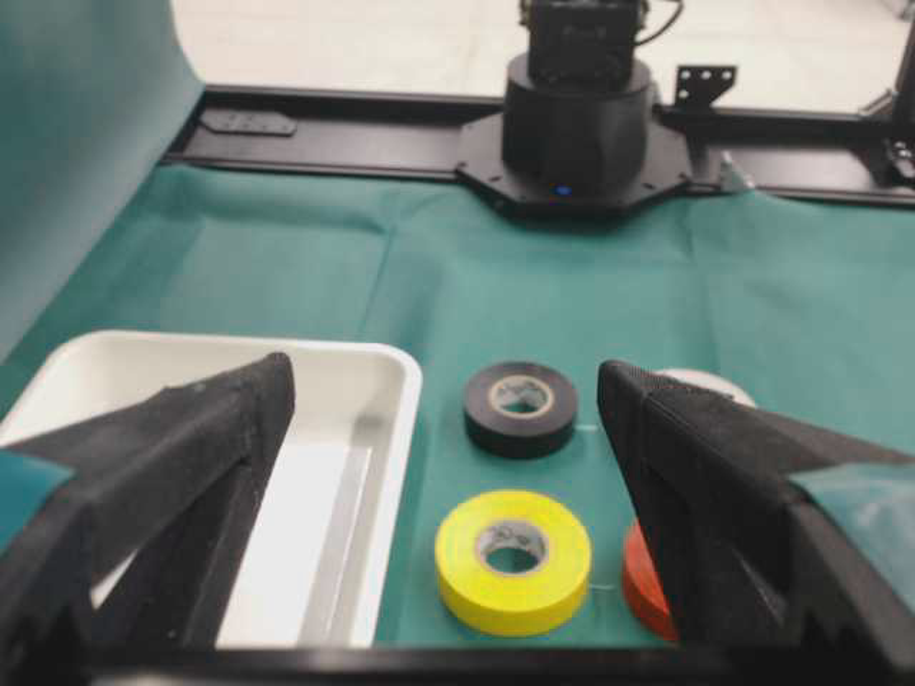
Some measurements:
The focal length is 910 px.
1. gripper aperture needed for the yellow roll @ (501, 603)? Tell me briefly.
Roughly 7.3 cm.
2. From where this photo was taken, how far away is the yellow roll @ (501, 603)? Answer in a sentence.
I'd estimate 41.4 cm.
3. Does the tape @ (519, 403) fit in 3 cm of space side to side?
no
